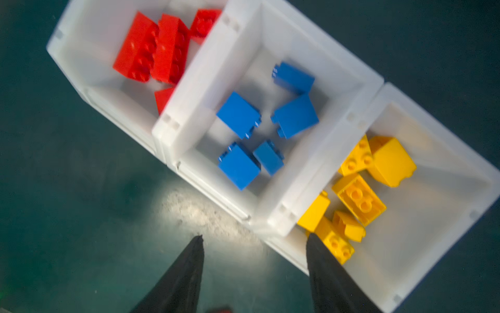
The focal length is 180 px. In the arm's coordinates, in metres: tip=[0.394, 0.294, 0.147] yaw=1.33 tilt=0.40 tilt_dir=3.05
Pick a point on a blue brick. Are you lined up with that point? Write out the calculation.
Blue brick: pixel (268, 155)
Where the gripper would land: (256, 186)
Offset right in the picture ≈ 0.014 m
Offset up in the picture ≈ 0.040 m
Picture right, in the arm's axes = (cos(yaw), sin(yaw)) = (cos(1.33), sin(1.33)) = (0.238, 0.971)
Picture up, in the arm's axes = (-sin(yaw), cos(yaw)) = (-0.971, 0.238)
Move = offset right · picture right + offset up · picture up = 0.014 · (0.238, 0.971) + 0.040 · (-0.971, 0.238) = (-0.036, 0.023) m
New position = tip + move = (0.394, 0.294) + (-0.036, 0.023) = (0.358, 0.317) m
Length of the move = √((-0.036)² + 0.023²) = 0.043 m
Lined up (within 0.02 m)? 0.043 ≥ 0.02, so no
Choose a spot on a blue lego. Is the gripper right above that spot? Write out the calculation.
Blue lego: pixel (237, 113)
Where the gripper would land: (256, 186)
Offset right in the picture ≈ -0.020 m
Offset up in the picture ≈ 0.083 m
Picture right, in the arm's axes = (cos(yaw), sin(yaw)) = (cos(1.33), sin(1.33)) = (0.238, 0.971)
Picture up, in the arm's axes = (-sin(yaw), cos(yaw)) = (-0.971, 0.238)
Move = offset right · picture right + offset up · picture up = -0.020 · (0.238, 0.971) + 0.083 · (-0.971, 0.238) = (-0.085, 0.000) m
New position = tip + move = (0.394, 0.294) + (-0.085, 0.000) = (0.309, 0.294) m
Length of the move = √((-0.085)² + 0.000²) = 0.085 m
Lined up (within 0.02 m)? 0.085 ≥ 0.02, so no
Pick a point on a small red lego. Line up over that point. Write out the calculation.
Small red lego: pixel (134, 61)
Where the gripper would land: (256, 186)
Offset right in the picture ≈ -0.132 m
Offset up in the picture ≈ 0.133 m
Picture right, in the arm's axes = (cos(yaw), sin(yaw)) = (cos(1.33), sin(1.33)) = (0.238, 0.971)
Picture up, in the arm's axes = (-sin(yaw), cos(yaw)) = (-0.971, 0.238)
Move = offset right · picture right + offset up · picture up = -0.132 · (0.238, 0.971) + 0.133 · (-0.971, 0.238) = (-0.161, -0.097) m
New position = tip + move = (0.394, 0.294) + (-0.161, -0.097) = (0.233, 0.197) m
Length of the move = √((-0.161)² + (-0.097)²) = 0.188 m
Lined up before the move (within 0.02 m)? 0.188 ≥ 0.02, so no
